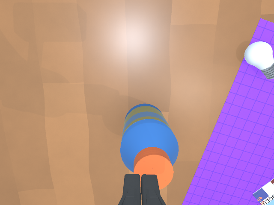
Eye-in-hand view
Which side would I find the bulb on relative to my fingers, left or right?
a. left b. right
b
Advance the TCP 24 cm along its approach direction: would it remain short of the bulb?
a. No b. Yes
a
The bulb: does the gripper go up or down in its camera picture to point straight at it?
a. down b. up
b
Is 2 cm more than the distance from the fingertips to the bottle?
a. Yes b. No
b
